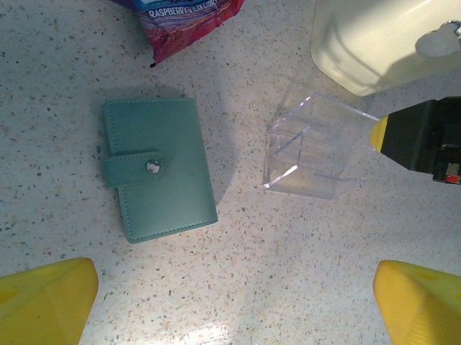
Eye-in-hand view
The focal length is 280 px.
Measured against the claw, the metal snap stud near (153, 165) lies left.
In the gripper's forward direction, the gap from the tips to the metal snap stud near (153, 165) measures 11.3 centimetres.
